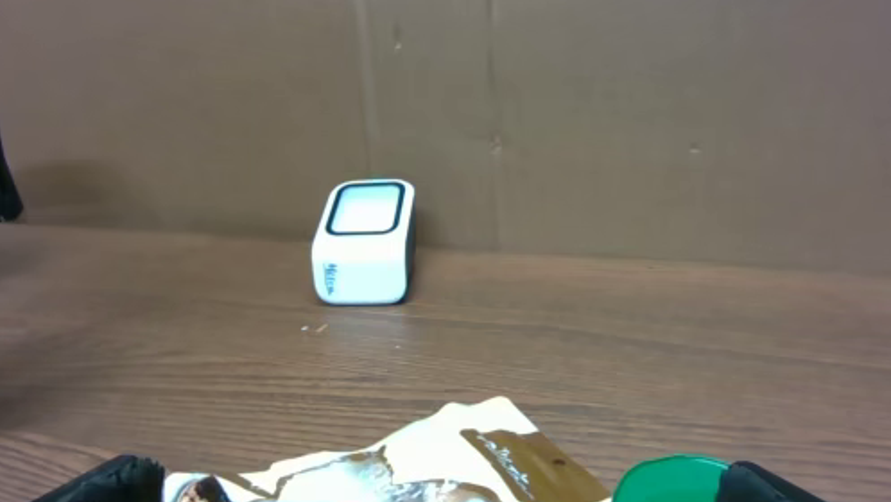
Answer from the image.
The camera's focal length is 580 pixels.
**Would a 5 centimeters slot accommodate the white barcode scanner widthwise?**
No

